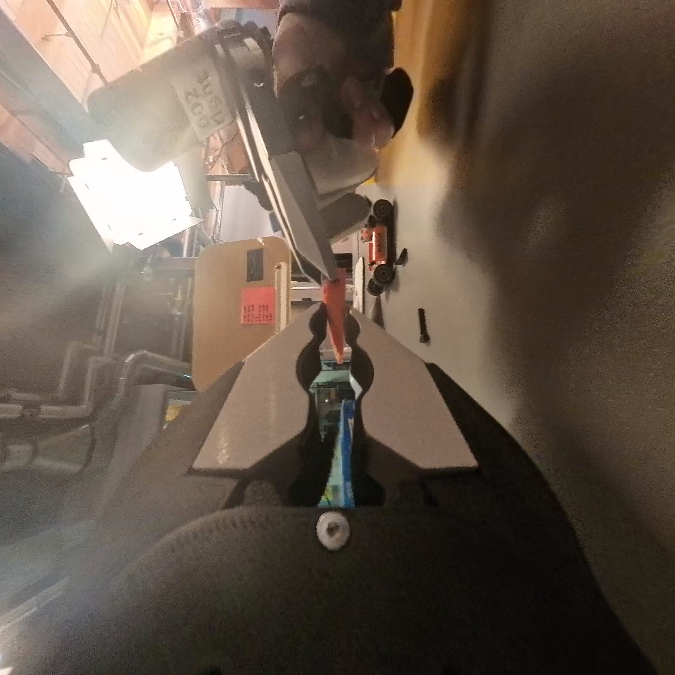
farther from camera: the orange toy car at <378, 244> than the black pin at <423, 325>? Yes or no? Yes.
Find the depth of point <149, 265>. A rough figure will do. 116 in.
Say whether point <23, 175> is located less than 60 in from the camera that shot this. Yes or no? No.
What's the distance from my viewpoint to point <267, 386>? A rough figure will do. 3 in.
